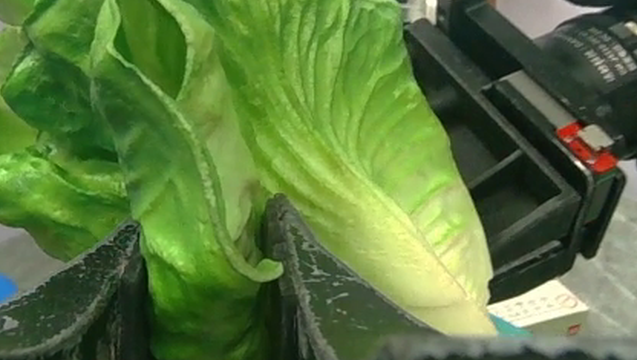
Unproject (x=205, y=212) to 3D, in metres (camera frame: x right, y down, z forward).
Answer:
(-0.020, 0.005, 0.113)

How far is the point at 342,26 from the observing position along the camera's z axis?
0.543 ft

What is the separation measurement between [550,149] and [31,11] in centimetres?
16.2

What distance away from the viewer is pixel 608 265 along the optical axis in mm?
698

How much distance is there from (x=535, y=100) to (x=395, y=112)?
75 millimetres

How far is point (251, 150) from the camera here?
0.467 feet

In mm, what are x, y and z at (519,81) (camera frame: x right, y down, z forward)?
(68, -34, 232)

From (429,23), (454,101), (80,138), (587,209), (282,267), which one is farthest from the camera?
(429,23)

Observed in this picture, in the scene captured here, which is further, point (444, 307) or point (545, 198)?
point (545, 198)

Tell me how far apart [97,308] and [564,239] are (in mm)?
184

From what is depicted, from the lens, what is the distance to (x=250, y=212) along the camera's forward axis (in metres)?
0.125

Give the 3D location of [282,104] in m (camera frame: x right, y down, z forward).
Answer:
(-0.008, -0.017, 0.147)

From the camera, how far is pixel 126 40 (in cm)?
12.4

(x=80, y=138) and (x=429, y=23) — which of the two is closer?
(x=80, y=138)

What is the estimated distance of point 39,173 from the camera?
13.9 centimetres

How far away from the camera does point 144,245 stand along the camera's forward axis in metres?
0.110

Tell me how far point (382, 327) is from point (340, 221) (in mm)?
65

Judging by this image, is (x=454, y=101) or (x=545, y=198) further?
(x=454, y=101)

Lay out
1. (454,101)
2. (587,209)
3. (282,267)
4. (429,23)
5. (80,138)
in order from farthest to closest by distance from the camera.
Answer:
(429,23)
(454,101)
(587,209)
(80,138)
(282,267)

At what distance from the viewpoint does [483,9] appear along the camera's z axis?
9.97 inches

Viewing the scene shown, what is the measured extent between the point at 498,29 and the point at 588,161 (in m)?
0.063

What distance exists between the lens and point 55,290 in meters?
0.088

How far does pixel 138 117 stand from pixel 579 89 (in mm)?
164
